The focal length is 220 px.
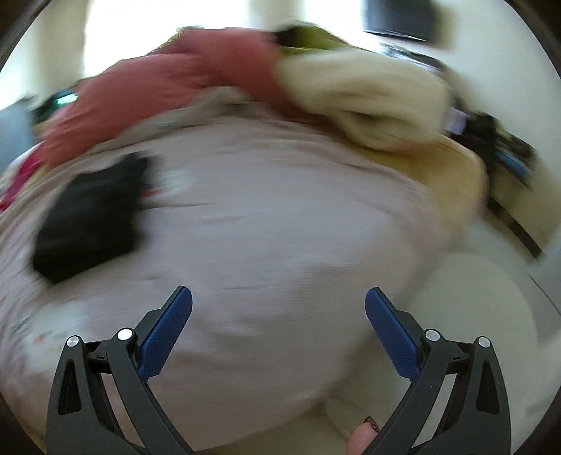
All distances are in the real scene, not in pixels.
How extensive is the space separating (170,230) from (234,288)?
0.342 feet

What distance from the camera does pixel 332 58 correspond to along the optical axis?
0.300m

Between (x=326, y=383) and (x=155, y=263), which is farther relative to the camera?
(x=155, y=263)

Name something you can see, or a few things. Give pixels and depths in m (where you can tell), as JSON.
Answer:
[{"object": "dark screen", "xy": [400, 18]}, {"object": "cream blanket", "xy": [361, 94], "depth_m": 0.297}]

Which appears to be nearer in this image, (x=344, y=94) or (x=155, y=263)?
(x=155, y=263)

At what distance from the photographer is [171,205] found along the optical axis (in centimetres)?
24.9

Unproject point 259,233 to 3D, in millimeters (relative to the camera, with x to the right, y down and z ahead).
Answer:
(-18, 3, 206)

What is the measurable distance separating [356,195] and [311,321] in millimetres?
169

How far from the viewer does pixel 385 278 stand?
0.179 metres

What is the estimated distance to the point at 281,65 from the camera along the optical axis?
1.080ft

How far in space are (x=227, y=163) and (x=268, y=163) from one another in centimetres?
6.6

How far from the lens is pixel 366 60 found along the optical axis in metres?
0.287

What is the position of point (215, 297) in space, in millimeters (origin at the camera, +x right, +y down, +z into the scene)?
(-49, 52, 155)

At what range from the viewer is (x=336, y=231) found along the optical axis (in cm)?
20.6

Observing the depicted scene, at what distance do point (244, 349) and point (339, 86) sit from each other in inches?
15.17

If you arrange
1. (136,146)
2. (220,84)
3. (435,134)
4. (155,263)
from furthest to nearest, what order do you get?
(220,84) → (136,146) → (435,134) → (155,263)

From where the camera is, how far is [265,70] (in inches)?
15.22

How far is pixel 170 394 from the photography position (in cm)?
10.2
